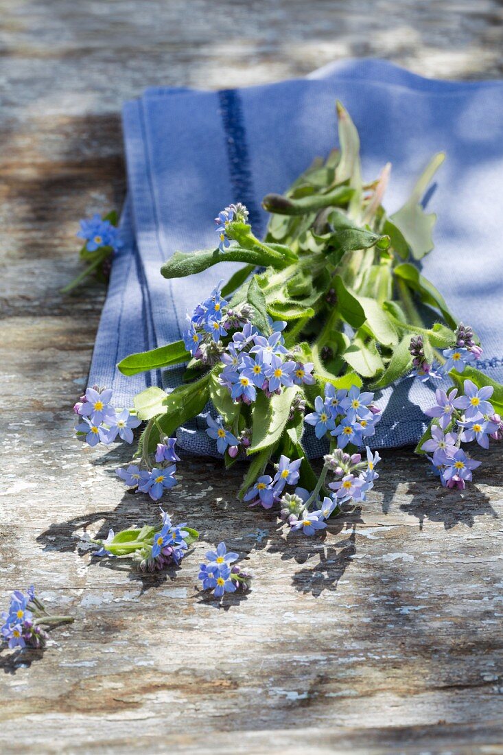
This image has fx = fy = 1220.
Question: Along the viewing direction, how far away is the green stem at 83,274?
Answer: 45.2 centimetres

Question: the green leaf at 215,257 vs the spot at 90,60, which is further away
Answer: the spot at 90,60

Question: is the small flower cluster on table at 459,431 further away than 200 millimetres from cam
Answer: yes

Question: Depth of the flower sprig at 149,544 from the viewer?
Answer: 33.6 centimetres

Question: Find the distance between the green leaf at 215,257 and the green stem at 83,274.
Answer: 10.1 centimetres

